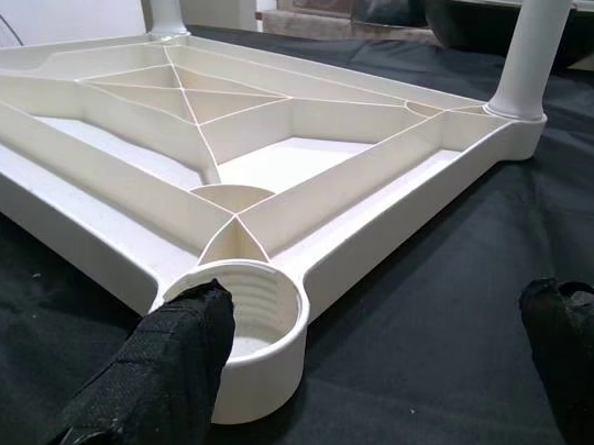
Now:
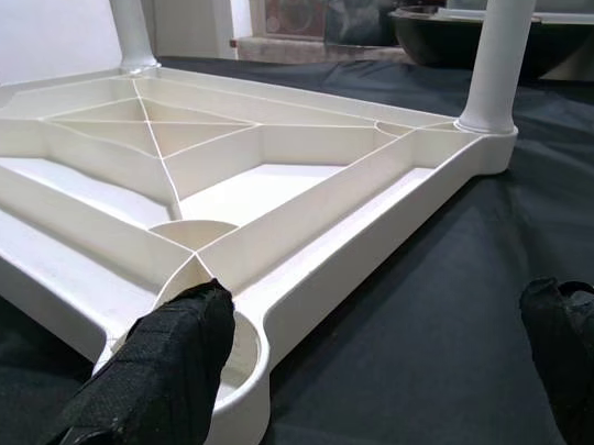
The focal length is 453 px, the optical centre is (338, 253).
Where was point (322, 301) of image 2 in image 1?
[353, 269]
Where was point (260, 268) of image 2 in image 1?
[291, 236]
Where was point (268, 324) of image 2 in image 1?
[307, 284]
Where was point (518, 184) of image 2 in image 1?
[543, 171]
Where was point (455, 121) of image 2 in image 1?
[485, 105]
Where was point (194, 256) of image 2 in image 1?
[234, 218]
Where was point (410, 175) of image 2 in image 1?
[437, 156]
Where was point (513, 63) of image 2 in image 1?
[548, 49]
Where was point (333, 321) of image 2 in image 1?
[361, 290]
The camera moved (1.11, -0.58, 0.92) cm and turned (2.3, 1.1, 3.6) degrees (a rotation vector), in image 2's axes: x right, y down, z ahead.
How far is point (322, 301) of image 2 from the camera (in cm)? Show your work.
Match in image 1: (353, 269)
Lens distortion: small
With the camera's turn undone = (353, 269) rotated by (-2.3, -1.1, -3.6) degrees = (346, 287)
Parallax in x = 346 - 322 = 24 px
Pixels from centre = 346 - 338 = 8 px
Depth = (focal length × move right - pixels from centre × move ahead) / parallax = (453 × 1.11 - 8 × 0.92) / 24 = (502.83 - 7.36) / 24 = 495.47 / 24 = 20.6 cm
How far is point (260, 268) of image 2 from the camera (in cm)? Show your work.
Match in image 1: (291, 236)
Lens distortion: small
With the camera's turn undone = (291, 236) rotated by (-2.3, -1.1, -3.6) degrees = (282, 257)
Parallax in x = 282 - 260 = 22 px
Pixels from centre = 282 - 338 = -56 px
Depth = (focal length × move right - pixels from centre × move ahead) / parallax = (453 × 1.11 - (-56) × 0.92) / 22 = (502.83 - (-51.52)) / 22 = 554.35 / 22 = 25.2 cm
